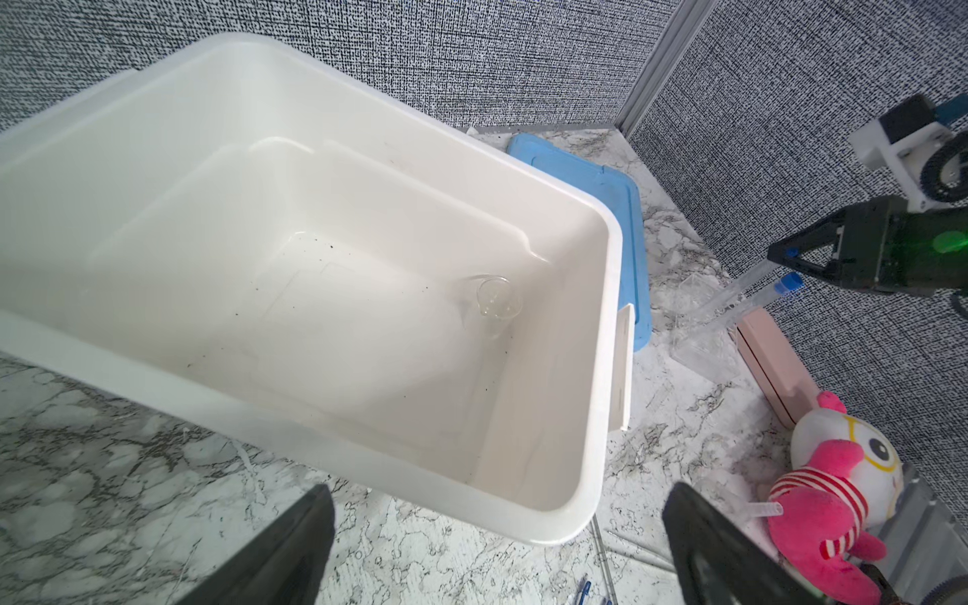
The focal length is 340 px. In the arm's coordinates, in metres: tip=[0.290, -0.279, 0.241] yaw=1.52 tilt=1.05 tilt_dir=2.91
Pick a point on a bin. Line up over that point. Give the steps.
Bin: pixel (611, 250)
Spot straight below the gripper: (451, 516)
Offset right in the picture ≈ 0.111 m
Offset up in the picture ≈ 0.163 m
Picture right, in the arm's axes = (cos(yaw), sin(yaw)) = (cos(1.52), sin(1.52)) = (0.051, 0.999)
Picture up, in the arm's axes = (-sin(yaw), cos(yaw)) = (-0.999, 0.051)
Move = offset right · picture right + offset up · picture up = 0.111 · (0.051, 0.999) + 0.163 · (-0.999, 0.051) = (-0.157, 0.119) m
New position = tip + move = (0.290, -0.279) + (-0.157, 0.119) = (0.133, -0.160) m
Distance to move = √((-0.157)² + 0.119²) = 0.197 m
Lined up before the move (within 0.02 m)? 0.197 ≥ 0.02, so no
